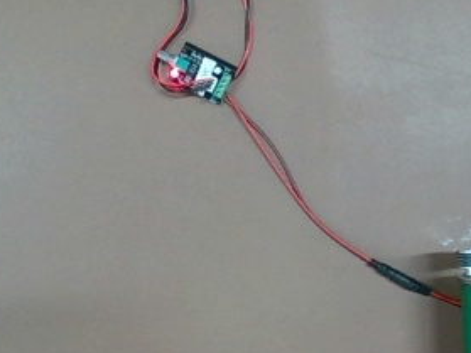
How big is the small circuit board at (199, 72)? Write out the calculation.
Physical size ≈ 4.8 cm
Endpoints: (176, 61), (228, 86)
Apparent size = √((228 − 176)² + (86 − 61)²) = 58 px
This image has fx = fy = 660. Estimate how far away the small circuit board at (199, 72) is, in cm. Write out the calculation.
Depth = focal length × physical size ÷ apparent size = 660 × 4.8 ÷ 58 = 54.6 cm
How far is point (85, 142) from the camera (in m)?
0.565
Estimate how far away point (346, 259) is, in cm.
57.7
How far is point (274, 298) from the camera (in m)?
0.583
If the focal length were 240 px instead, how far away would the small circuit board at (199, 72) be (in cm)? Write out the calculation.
Depth = focal length × physical size ÷ apparent size = 240 × 4.8 ÷ 58 = 19.9 cm
